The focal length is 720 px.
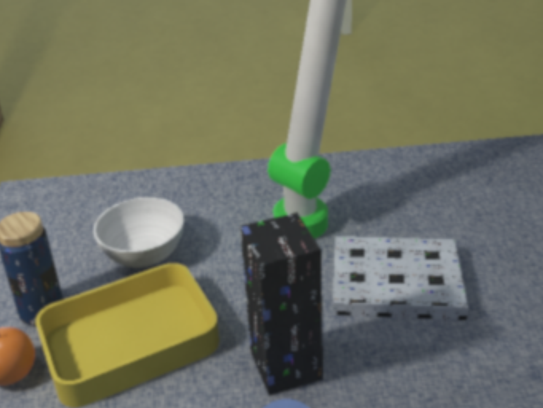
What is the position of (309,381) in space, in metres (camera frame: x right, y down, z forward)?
(0.044, 0.205, 0.862)

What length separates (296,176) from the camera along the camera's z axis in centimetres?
101.5

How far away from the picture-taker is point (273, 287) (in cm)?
76.2

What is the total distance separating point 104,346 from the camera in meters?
0.921

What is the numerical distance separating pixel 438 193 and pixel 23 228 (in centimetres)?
64.1

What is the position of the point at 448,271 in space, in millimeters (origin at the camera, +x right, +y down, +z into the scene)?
(235, 89, 978)

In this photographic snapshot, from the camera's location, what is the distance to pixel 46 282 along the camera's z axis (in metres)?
0.928

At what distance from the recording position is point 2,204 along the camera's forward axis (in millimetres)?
1194

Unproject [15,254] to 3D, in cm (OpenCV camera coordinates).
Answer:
(-31.6, 6.1, 88.4)

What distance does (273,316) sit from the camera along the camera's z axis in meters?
0.784

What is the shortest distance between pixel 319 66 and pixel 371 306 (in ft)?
1.064

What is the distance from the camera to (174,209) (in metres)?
1.075

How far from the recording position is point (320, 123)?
39.54 inches

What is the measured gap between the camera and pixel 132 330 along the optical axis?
942mm
